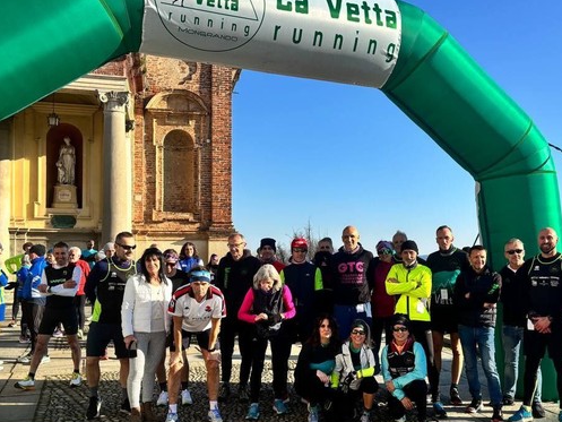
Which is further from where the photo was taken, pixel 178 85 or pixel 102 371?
pixel 178 85

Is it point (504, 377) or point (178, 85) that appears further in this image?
point (178, 85)

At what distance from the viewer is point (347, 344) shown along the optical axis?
18.3 feet

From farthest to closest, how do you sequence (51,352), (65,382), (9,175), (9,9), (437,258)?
(9,175)
(51,352)
(65,382)
(437,258)
(9,9)

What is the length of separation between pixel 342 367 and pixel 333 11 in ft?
12.0

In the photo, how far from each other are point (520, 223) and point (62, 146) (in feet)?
51.4

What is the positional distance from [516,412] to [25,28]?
588 centimetres

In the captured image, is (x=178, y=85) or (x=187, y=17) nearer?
(x=187, y=17)

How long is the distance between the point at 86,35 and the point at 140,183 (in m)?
14.7

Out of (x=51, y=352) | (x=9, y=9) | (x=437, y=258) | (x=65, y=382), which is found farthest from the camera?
(x=51, y=352)

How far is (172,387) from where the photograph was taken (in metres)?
5.55

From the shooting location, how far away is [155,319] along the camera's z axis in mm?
5597

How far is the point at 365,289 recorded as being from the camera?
6.31m

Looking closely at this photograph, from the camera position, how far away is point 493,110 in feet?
20.4

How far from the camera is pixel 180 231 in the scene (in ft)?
64.2

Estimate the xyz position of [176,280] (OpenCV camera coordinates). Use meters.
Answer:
(-1.48, 0.99, 8.15)

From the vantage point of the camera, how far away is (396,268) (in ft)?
19.1

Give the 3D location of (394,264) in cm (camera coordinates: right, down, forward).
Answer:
(128, 60, 627)

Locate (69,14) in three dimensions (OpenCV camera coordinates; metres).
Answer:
(-1.88, -1.76, 5.32)

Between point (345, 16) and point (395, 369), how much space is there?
3.67 m

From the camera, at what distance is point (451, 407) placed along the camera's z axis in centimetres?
600

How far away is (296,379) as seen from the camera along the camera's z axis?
567cm

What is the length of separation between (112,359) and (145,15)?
5981 millimetres
